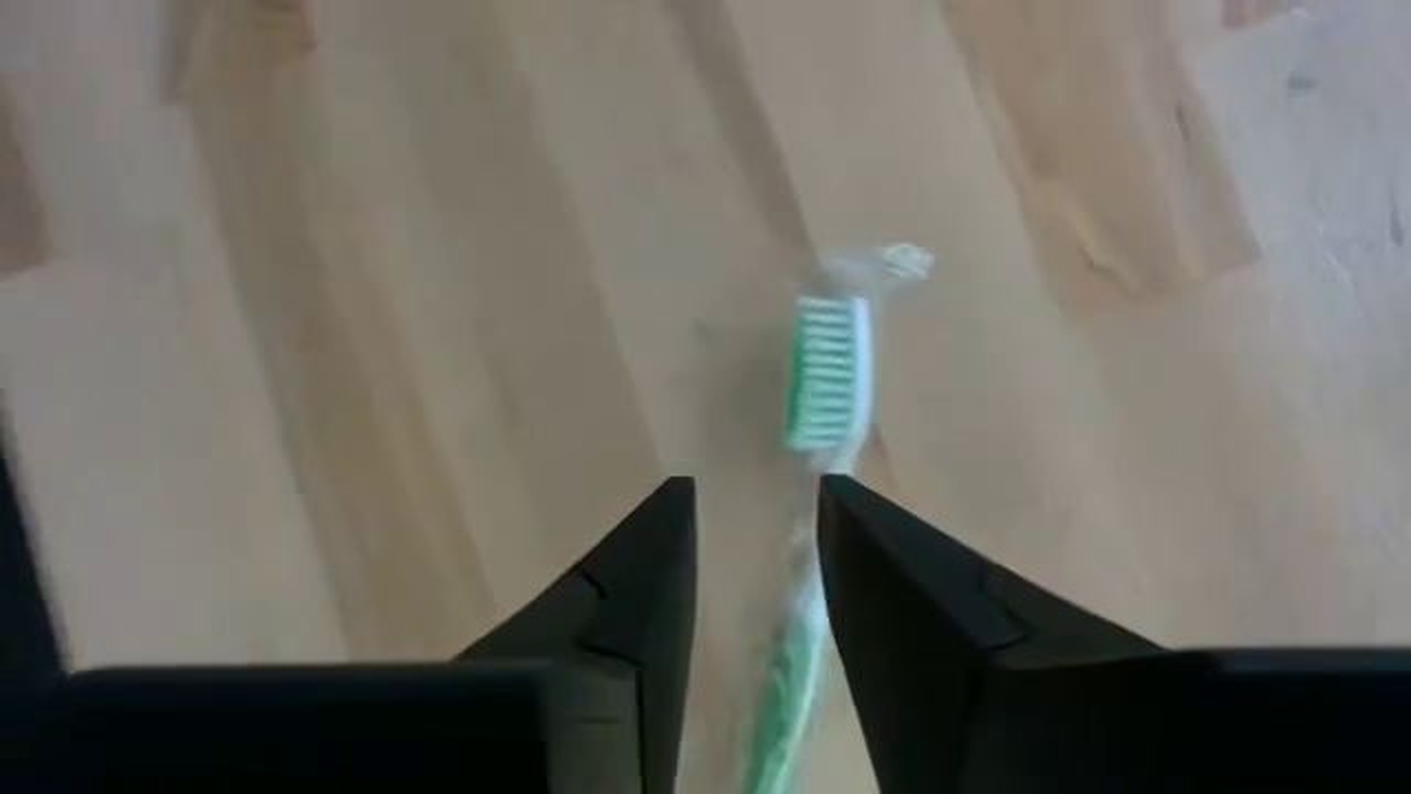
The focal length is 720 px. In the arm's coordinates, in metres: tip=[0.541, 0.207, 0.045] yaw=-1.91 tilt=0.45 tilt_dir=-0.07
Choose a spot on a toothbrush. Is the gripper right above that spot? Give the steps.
Toothbrush: at (830, 378)
Spot straight below the gripper: (778, 492)
Error right in the image ≈ 0.011 m
Error up in the image ≈ 0.024 m
Image right, in the arm's axes = (cos(yaw), sin(yaw)) = (cos(-1.91), sin(-1.91)) = (-0.333, -0.943)
Image up, in the arm's axes = (-sin(yaw), cos(yaw)) = (0.943, -0.333)
Move = error right × image right + error up × image up = 0.011 × (-0.333, -0.943) + 0.024 × (0.943, -0.333) = (0.019, -0.018) m
Target = tip + move = (0.541, 0.207) + (0.019, -0.018) = (0.560, 0.189) m
Distance to move = √(0.019² + (-0.018)²) = 0.026 m
Lined up (within 0.02 m)? 0.026 ≥ 0.02, so no
